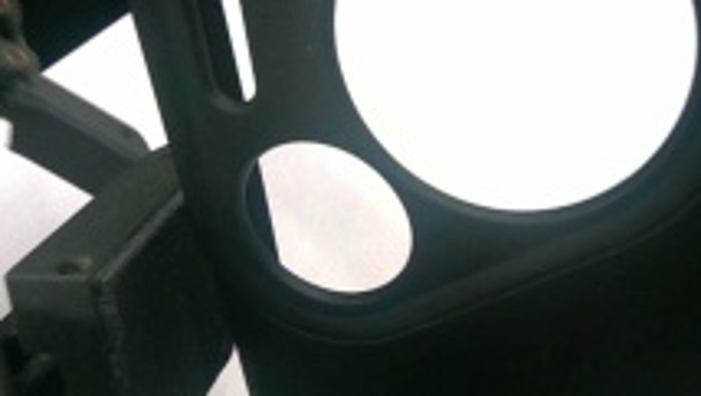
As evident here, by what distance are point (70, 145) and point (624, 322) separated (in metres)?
0.171

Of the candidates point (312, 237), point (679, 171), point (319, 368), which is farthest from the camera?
point (312, 237)

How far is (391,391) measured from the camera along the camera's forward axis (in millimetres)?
87

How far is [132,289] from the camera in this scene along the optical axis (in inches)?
3.02

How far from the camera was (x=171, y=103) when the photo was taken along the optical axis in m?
0.079

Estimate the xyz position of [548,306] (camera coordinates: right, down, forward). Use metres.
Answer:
(0.022, 0.012, 0.076)

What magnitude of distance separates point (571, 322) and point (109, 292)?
47mm

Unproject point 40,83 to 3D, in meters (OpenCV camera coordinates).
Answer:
(-0.082, -0.031, 0.210)

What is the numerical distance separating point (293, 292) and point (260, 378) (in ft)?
0.046

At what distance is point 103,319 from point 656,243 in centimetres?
5.5

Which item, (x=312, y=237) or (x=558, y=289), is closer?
(x=558, y=289)

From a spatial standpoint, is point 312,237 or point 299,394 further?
point 312,237

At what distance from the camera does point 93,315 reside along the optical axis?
74 mm

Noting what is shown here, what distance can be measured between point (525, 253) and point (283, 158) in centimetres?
29.6

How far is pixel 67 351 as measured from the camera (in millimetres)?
76

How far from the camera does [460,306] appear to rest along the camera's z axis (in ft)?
0.259

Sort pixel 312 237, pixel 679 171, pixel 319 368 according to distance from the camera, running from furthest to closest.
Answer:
pixel 312 237 → pixel 319 368 → pixel 679 171

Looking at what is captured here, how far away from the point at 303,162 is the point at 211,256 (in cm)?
27.2

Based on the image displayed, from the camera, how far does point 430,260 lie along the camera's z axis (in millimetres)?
78

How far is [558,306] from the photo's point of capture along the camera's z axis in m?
0.076

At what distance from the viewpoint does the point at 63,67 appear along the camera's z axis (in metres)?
0.497

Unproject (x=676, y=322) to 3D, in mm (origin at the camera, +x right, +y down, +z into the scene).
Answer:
(35, 14, 73)
